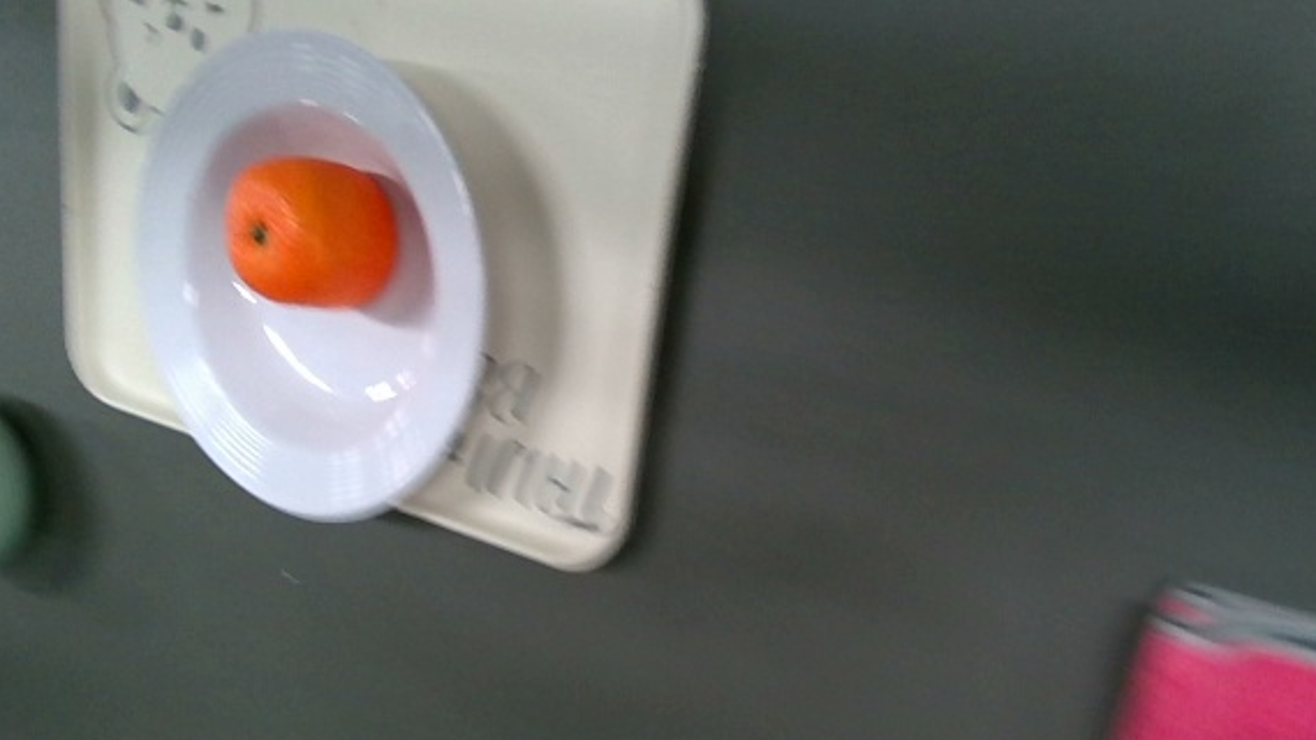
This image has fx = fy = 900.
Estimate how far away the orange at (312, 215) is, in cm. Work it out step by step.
Actual size ≈ 6.3 cm
Edges: (312, 158), (312, 304)
Size in the image = 304 - 158 = 146 px
Distance from the camera = focal length × actual size / size in the image = 900 × 6.3 / 146 = 38.8 cm
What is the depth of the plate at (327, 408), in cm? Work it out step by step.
Actual size ≈ 22.6 cm
Edges: (296, 30), (328, 519)
Size in the image = √((328 - 296)² + (519 - 30)²) = 490 px
Distance from the camera = focal length × actual size / size in the image = 900 × 22.6 / 490 = 41.5 cm
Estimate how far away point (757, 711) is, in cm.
40.4
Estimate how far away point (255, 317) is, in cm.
47.9
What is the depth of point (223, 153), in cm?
44.5
